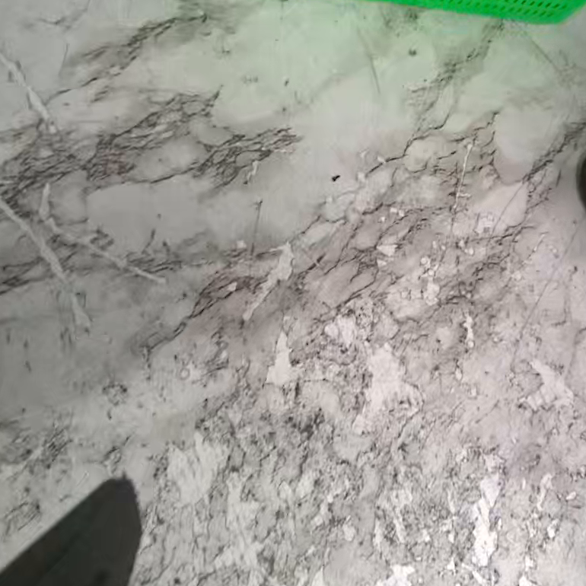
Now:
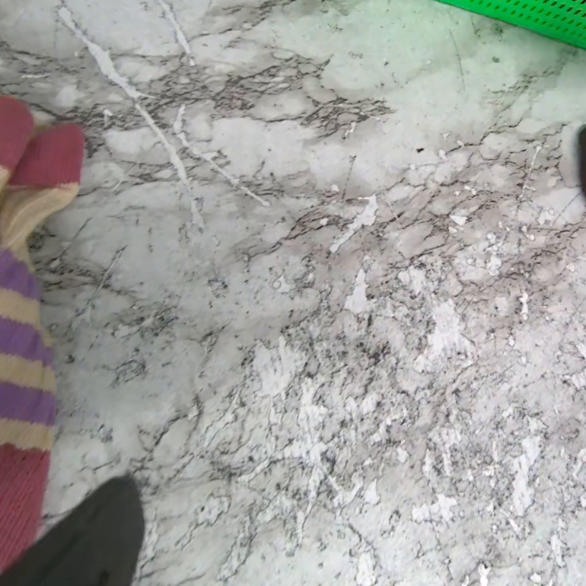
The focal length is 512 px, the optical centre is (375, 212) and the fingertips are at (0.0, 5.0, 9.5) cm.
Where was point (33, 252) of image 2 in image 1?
out of view
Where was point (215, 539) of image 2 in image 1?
out of view
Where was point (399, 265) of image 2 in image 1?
[324, 317]
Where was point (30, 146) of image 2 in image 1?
out of view
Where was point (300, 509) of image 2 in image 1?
out of view
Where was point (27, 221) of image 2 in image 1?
out of view
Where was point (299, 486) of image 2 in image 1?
out of view
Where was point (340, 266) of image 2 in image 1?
[257, 335]
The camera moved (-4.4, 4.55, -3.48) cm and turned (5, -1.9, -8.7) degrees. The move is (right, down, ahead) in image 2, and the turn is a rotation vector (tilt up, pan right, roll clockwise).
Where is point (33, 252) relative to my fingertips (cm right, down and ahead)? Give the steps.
Same point in image 1: out of view, so can't triangulate
Depth ≈ 25.5 cm
Right of the camera ≈ -17.1 cm
Down from the camera ≈ 1.8 cm
From the fingertips = (right, down, depth) - fingertips = (-17.1, 1.8, 25.5) - (0.0, 5.0, 9.5) = (-17.1, -3.2, 16.0) cm
Between the fingers? no
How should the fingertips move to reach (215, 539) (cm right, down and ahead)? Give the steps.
Same point in image 1: out of view, so can't triangulate
Depth ≈ 23.8 cm
Right of the camera ≈ -7.5 cm
Down from the camera ≈ 14.3 cm
From the fingertips = (right, down, depth) - fingertips = (-7.5, 14.3, 23.8) - (0.0, 5.0, 9.5) = (-7.5, 9.3, 14.3) cm
Between the fingers? no
